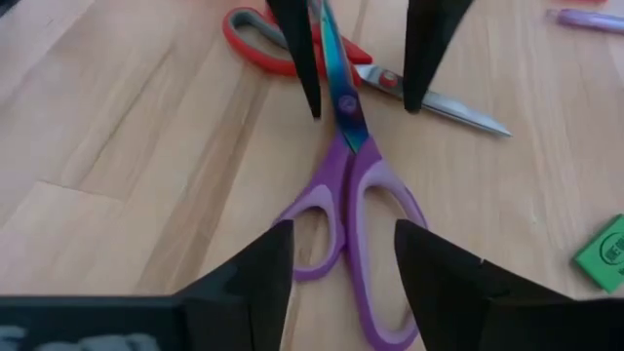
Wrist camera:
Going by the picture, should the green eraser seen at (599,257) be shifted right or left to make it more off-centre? right
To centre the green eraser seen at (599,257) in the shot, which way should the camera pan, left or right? right
